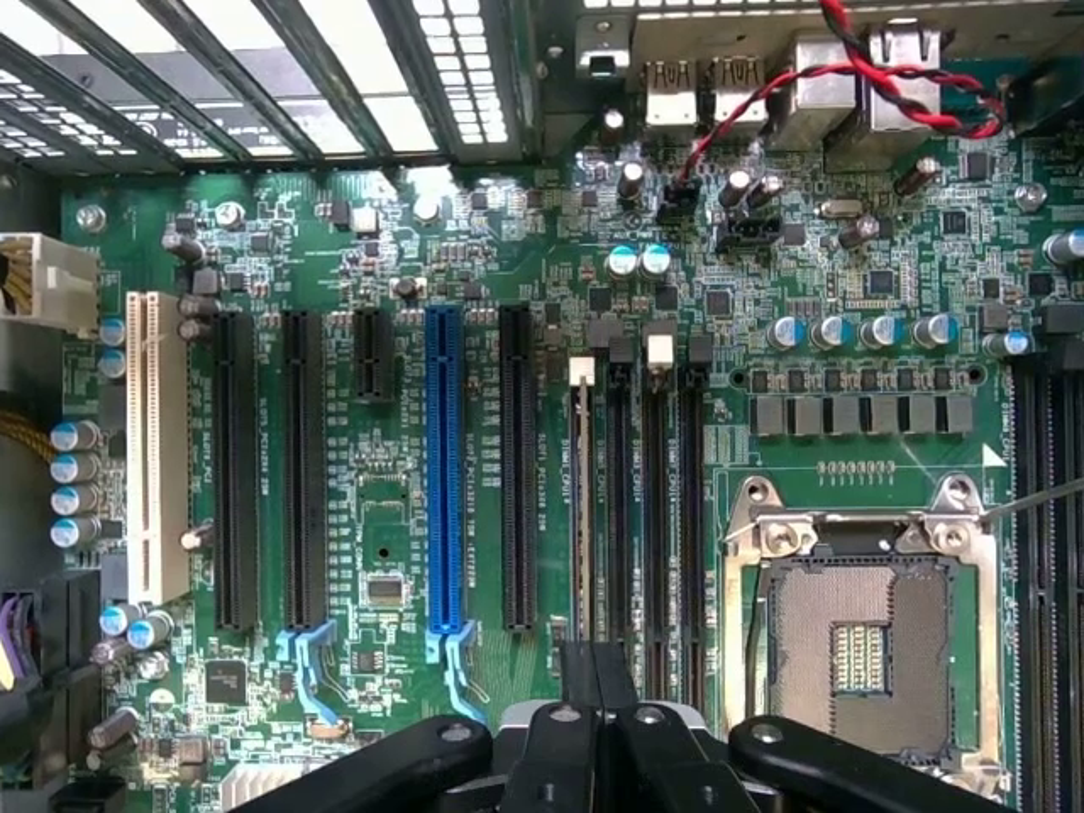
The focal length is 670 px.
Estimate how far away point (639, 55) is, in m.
0.171
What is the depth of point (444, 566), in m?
0.185
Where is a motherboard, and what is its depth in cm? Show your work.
Location: (442, 424)
Opposite edges: (94, 479), (1011, 468)
Span in the image = √((1011 - 94)² + (479 - 468)²) = 917 px
Real span ≈ 26.4 cm
Depth = focal length × real span / span in the image = 670 × 26.4 / 917 = 19.3 cm
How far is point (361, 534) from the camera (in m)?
0.193
